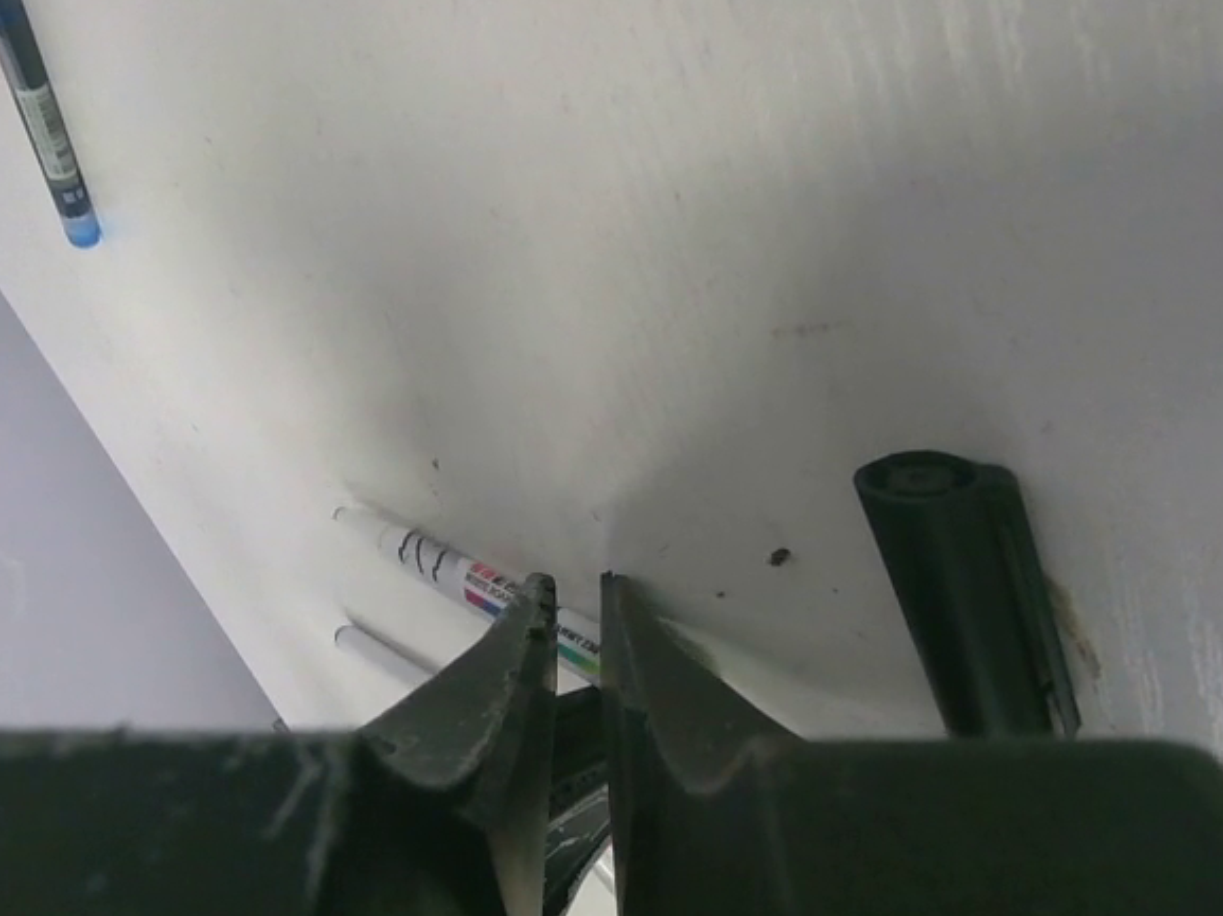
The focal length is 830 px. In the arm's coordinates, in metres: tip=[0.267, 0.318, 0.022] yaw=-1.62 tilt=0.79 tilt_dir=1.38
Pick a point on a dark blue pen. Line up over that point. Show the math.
Dark blue pen: pixel (30, 96)
Spot straight below the gripper: (600, 574)
Error right in the picture ≈ -0.215 m
Error up in the picture ≈ 0.035 m
Picture right, in the arm's axes = (cos(yaw), sin(yaw)) = (cos(-1.62), sin(-1.62)) = (-0.049, -0.999)
Picture up, in the arm's axes = (-sin(yaw), cos(yaw)) = (0.999, -0.049)
Move = error right × picture right + error up × picture up = -0.215 × (-0.049, -0.999) + 0.035 × (0.999, -0.049) = (0.046, 0.213) m
New position = tip + move = (0.267, 0.318) + (0.046, 0.213) = (0.313, 0.531) m
Distance to move = √(0.046² + 0.213²) = 0.218 m
Lined up before moving (within 0.02 m)? 0.218 ≥ 0.02, so no
